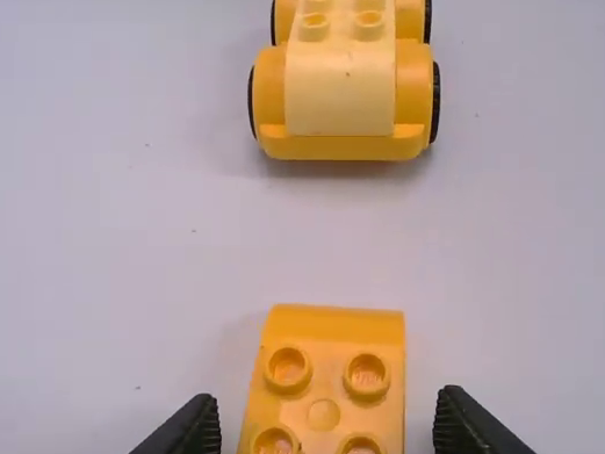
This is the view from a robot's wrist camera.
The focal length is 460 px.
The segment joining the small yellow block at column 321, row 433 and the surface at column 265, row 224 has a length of 2.9 inches.
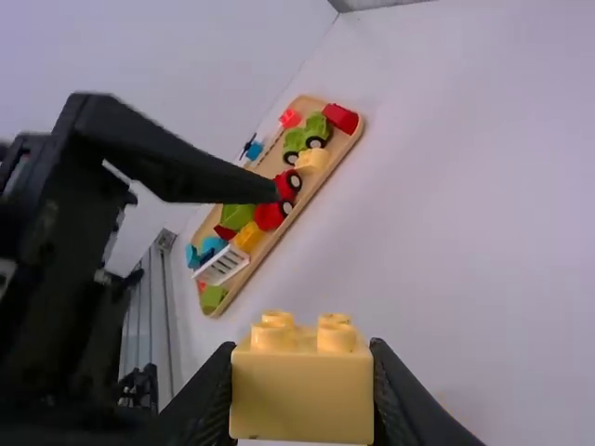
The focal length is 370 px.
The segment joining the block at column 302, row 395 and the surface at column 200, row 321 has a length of 21.2 inches.
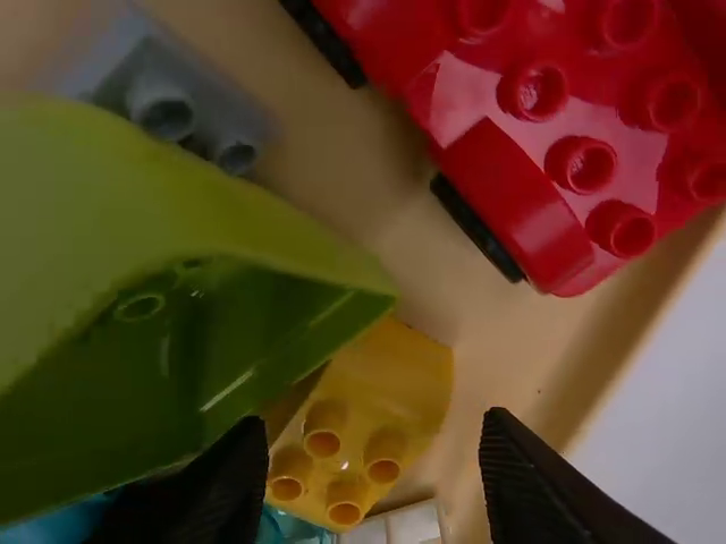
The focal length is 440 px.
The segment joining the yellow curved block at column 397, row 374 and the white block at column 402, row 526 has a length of 2.8 inches.
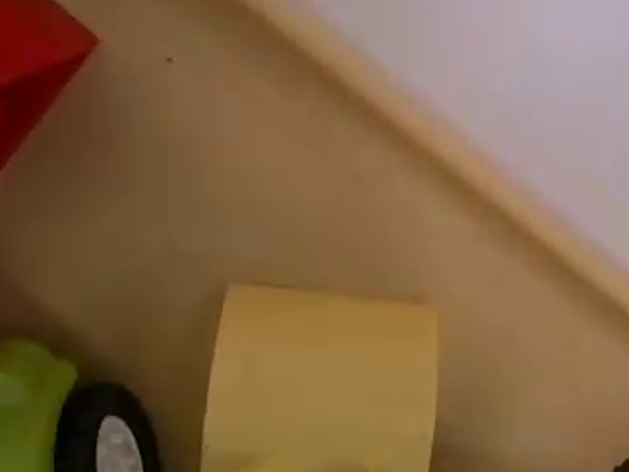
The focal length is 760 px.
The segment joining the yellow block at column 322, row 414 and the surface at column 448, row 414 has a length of 1.2 inches.
